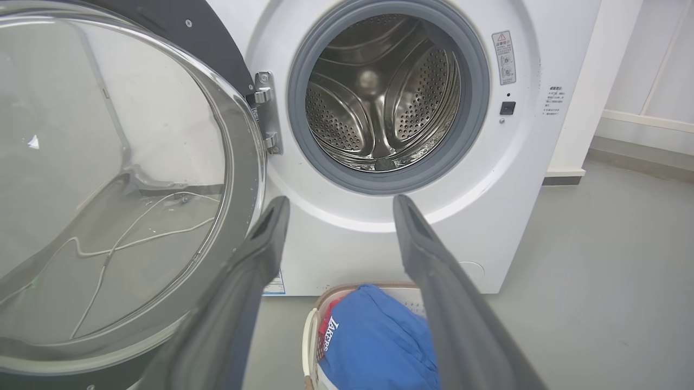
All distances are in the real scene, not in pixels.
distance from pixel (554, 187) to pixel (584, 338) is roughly 0.776 m
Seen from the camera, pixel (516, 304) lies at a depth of 0.656 m.
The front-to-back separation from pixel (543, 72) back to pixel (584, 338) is 0.166 m.
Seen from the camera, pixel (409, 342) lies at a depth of 0.471 m.
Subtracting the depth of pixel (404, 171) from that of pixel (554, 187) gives 0.616 m.
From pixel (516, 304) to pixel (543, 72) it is 0.553 m.
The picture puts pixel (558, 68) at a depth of 0.399 m.
